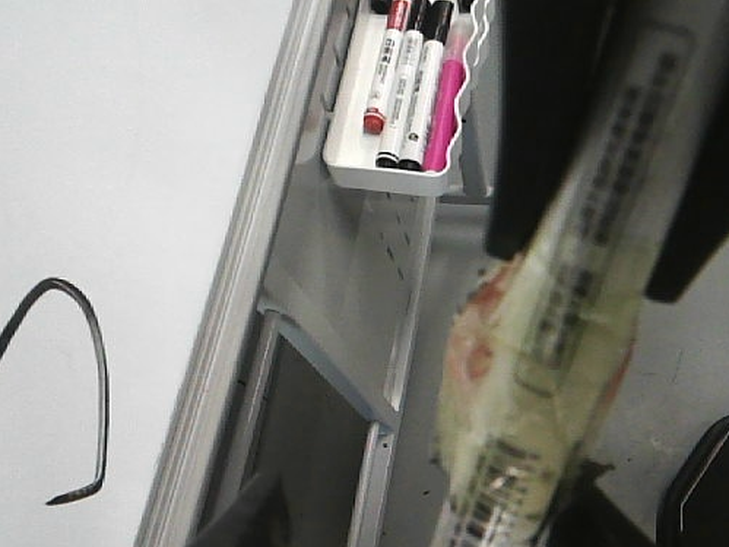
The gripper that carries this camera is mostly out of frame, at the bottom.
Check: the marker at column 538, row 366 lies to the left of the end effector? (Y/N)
N

